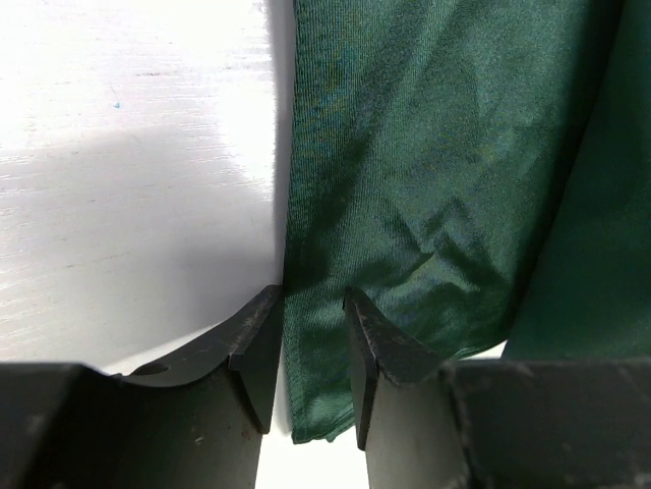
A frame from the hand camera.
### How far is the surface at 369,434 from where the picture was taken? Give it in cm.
7.1 cm.

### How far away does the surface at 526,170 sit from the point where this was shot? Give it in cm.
18.9 cm.

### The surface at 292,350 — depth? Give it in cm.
16.9 cm.

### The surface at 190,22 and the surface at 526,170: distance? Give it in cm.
16.0 cm.

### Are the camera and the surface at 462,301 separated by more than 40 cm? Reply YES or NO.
NO.

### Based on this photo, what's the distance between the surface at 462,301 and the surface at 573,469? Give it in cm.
19.8 cm.

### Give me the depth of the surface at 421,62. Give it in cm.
12.8 cm.

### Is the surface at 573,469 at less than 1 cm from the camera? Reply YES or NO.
NO.

